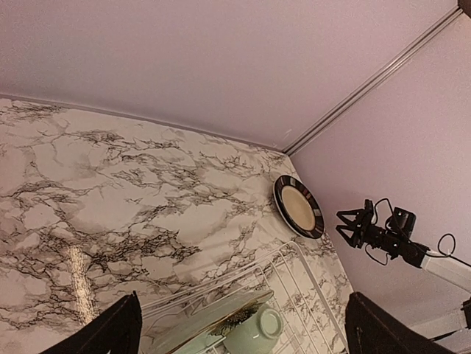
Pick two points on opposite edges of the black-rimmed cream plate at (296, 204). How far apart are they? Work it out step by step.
Real size ≈ 21.7 cm
Opposite edges: (278, 177), (318, 238)
Size in the image = √((318 − 278)² + (238 − 177)²) = 73 px
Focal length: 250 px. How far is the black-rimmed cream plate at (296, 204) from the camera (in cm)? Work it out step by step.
Depth = focal length × real size / size in the image = 250 × 21.7 / 73 = 74.3 cm
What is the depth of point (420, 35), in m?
0.617
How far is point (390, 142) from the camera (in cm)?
74.3
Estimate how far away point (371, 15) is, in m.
0.508
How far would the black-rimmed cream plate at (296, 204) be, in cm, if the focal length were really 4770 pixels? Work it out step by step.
Depth = focal length × real size / size in the image = 4770 × 21.7 / 73 = 1417.9 cm
